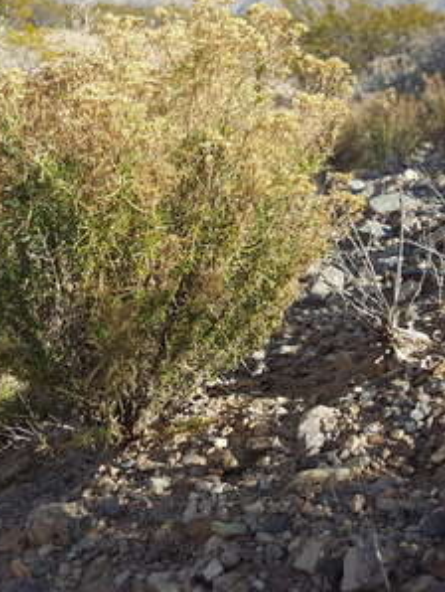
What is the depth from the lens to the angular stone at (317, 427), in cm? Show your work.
Edge pixels: (317, 405), (317, 454)
Real span across the line of sight ≈ 20.7 cm
Span in the image = 454 - 405 = 49 px
Focal length ≈ 730 px
Distance from the camera = focal length · real span / span in the image = 730 · 20.7 / 49 = 308.4 cm
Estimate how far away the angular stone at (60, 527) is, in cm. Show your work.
Edge pixels: (26, 518), (87, 518)
Real span across the line of sight ≈ 25.2 cm
Span in the image = 87 - 26 = 61 px
Distance from the camera = focal length · real span / span in the image = 730 · 25.2 / 61 = 301.6 cm
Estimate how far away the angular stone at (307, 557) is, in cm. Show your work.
Edge pixels: (321, 535), (299, 571)
Real span across the line of sight ≈ 12.5 cm
Span in the image = √((321 - 299)² + (571 - 535)²) = 42 px
Distance from the camera = focal length · real span / span in the image = 730 · 12.5 / 42 = 217.3 cm
